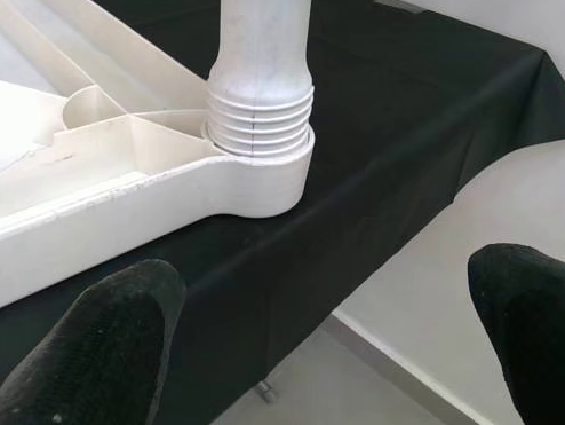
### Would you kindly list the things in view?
A white plastic frame with a ridged post, a black cloth, two dark gripper fingers, and a pale floor and wall are in view.

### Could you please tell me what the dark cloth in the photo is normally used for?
Covering a table

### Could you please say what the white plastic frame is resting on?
On a black cloth-covered surface

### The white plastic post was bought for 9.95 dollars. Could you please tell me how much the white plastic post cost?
The white plastic post cost 9.95 dollars.

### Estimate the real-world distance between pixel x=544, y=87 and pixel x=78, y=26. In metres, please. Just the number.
0.505

